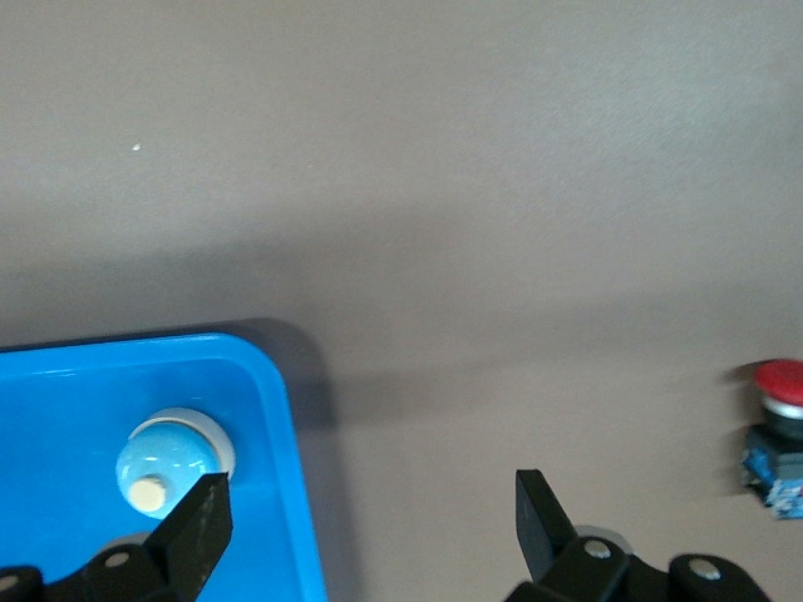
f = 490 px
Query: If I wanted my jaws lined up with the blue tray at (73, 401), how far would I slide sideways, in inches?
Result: left 7.7
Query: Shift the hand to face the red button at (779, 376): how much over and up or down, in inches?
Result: right 8.0 / up 0.5
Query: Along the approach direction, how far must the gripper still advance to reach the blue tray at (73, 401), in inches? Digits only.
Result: 5.5
